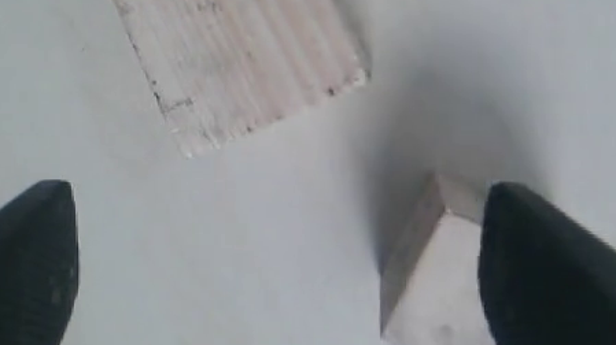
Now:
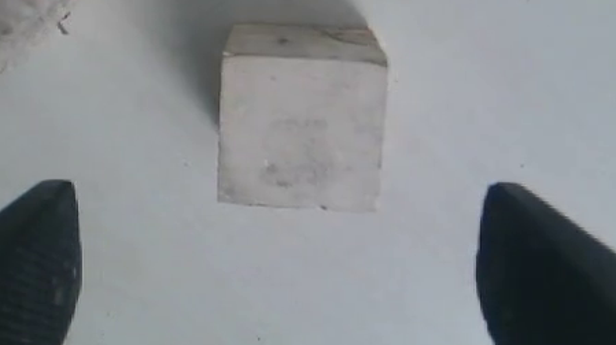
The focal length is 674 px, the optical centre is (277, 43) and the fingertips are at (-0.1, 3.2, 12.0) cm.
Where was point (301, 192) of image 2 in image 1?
out of view
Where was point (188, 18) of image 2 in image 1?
[391, 150]
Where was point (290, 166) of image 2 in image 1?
[462, 334]
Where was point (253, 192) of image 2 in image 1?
out of view
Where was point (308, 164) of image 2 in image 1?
[479, 340]
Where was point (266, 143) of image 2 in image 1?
[451, 305]
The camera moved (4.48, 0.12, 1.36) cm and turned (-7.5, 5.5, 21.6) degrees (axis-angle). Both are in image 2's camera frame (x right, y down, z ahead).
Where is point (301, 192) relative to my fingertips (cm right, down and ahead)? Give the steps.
In image 1: out of view, so can't triangulate
Depth ≈ 16.4 cm
Right of the camera = (x − centre x) × depth / focal length = (301 − 277) × 16.4 / 674 = 0.6 cm
Down from the camera = (y − centre y) × depth / focal length = (192 − 43) × 16.4 / 674 = 3.6 cm
From the fingertips = (right, down, depth) − fingertips = (0.6, 3.6, 16.4) − (-0.1, 3.2, 12.0) = (0.7, 0.4, 4.4) cm
Would the fingertips close on that exact spot? no
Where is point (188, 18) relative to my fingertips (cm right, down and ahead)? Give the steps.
In image 1: (391, 150)
Lens distortion: small
Corrected for the turn = (391, 150) rotated by (7.5, -5.5, -21.6) degrees = (340, 26)
Parallax in x = 340 − 188 = 152 px
Pixels from centre = 340 − 277 = 63 px
Depth = (focal length × move right − pixels from centre × move ahead) / parallax = (674 × 4.48 − 63 × 1.36) / 152 = (3019.52 − 85.68) / 152 = 2933.84 / 152 = 19.3 cm
Right of the camera = (x − centre x) × depth / focal length = (188 − 277) × 19.3 / 674 = -2.5 cm
Down from the camera = (y − centre y) × depth / focal length = (18 − 43) × 19.3 / 674 = -0.7 cm
From the fingertips = (right, down, depth) − fingertips = (-2.5, -0.7, 19.3) − (-0.1, 3.2, 12.0) = (-2.4, -3.9, 7.3) cm
Would the fingertips close on that exact spot? no
